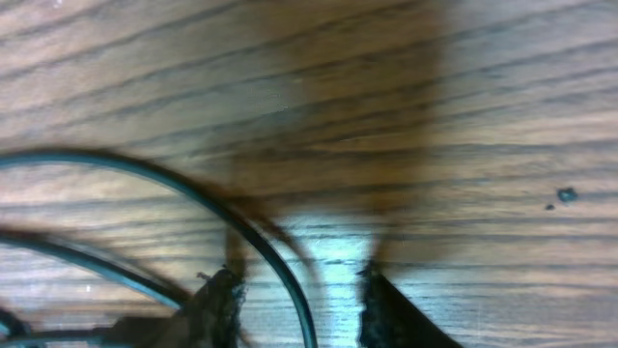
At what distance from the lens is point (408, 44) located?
0.068 metres

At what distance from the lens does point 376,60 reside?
2.75 inches

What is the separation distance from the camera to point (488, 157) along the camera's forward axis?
7.6 centimetres

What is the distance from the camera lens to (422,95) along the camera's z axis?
0.072 metres

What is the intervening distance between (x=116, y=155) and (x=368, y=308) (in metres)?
0.083

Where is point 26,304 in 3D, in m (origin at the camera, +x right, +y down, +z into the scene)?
(-0.107, 0.051, 0.119)

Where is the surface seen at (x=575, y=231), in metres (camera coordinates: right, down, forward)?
(0.071, 0.015, 0.081)

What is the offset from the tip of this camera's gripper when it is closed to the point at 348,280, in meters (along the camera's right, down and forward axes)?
(0.013, -0.001, 0.002)

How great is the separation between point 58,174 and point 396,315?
101mm

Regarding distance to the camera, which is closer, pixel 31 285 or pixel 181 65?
pixel 181 65

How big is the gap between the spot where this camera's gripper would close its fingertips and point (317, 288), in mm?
6

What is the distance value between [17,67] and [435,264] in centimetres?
12.4

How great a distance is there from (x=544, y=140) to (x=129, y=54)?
0.331ft

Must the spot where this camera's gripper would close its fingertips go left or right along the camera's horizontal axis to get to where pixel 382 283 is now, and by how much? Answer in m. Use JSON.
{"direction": "right", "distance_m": 0.020}

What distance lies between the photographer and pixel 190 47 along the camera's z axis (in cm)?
7.3

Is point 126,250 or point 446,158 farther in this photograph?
point 126,250

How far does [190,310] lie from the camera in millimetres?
66

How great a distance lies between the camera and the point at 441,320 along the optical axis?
0.099 m

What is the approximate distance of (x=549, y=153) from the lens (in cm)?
7.4

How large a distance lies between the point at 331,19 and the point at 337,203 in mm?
45

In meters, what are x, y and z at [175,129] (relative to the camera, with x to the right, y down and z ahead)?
(-0.034, -0.011, 0.082)

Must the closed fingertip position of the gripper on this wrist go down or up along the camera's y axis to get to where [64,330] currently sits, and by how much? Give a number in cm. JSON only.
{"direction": "down", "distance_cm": 2.7}

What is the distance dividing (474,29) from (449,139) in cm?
2.4

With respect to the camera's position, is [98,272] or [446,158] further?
[98,272]

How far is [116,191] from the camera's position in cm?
9.2
